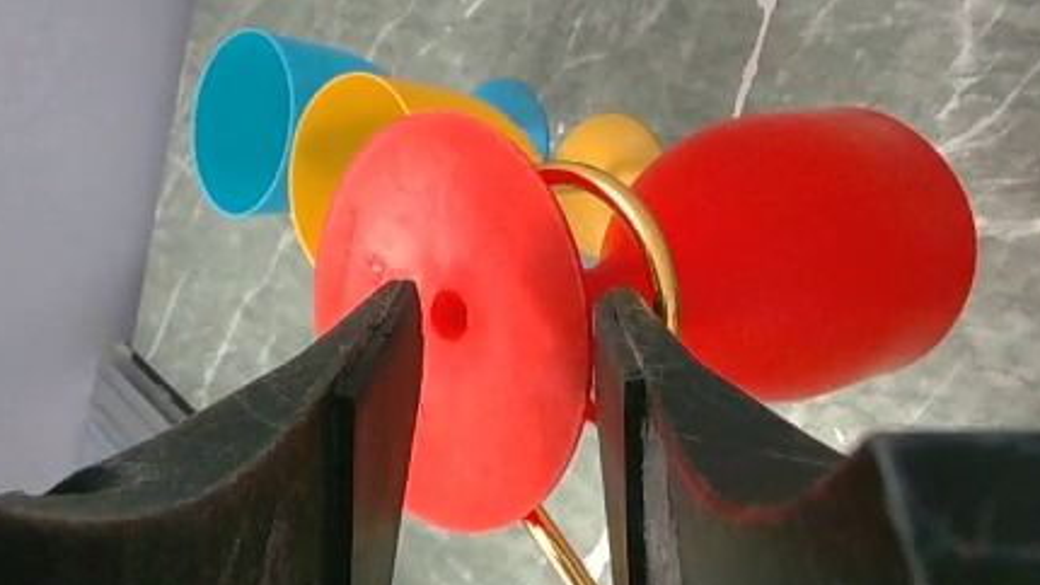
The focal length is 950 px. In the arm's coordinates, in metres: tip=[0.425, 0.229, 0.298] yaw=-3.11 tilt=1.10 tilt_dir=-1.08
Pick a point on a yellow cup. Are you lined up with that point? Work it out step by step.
Yellow cup: at (351, 107)
Spot straight below the gripper: (557, 289)
Error right in the picture ~ -0.216 m
Error up in the picture ~ 0.060 m
Picture right, in the arm's axes = (cos(yaw), sin(yaw)) = (cos(-3.11), sin(-3.11)) = (-1.000, -0.032)
Picture up, in the arm's axes = (-sin(yaw), cos(yaw)) = (0.032, -1.000)
Move = error right * picture right + error up * picture up = -0.216 * (-1.000, -0.032) + 0.060 * (0.032, -1.000) = (0.218, -0.053) m
New position = tip + move = (0.425, 0.229) + (0.218, -0.053) = (0.643, 0.176) m
Length of the move = sqrt(0.218**2 + (-0.053)**2) = 0.224 m
Lined up (within 0.02 m)? 0.224 >= 0.02, so no
